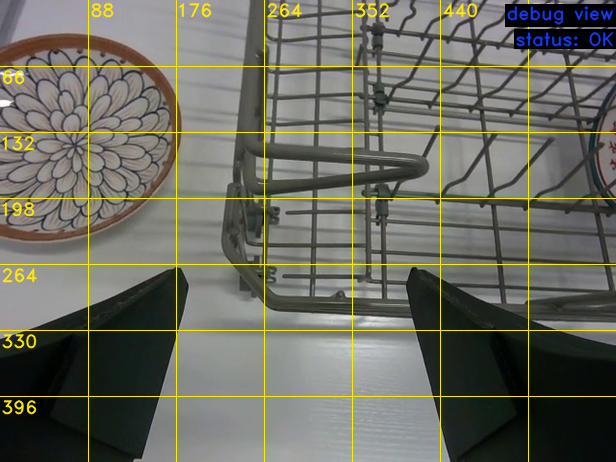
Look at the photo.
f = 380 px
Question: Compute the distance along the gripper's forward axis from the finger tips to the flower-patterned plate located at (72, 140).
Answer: Close to 215 mm.

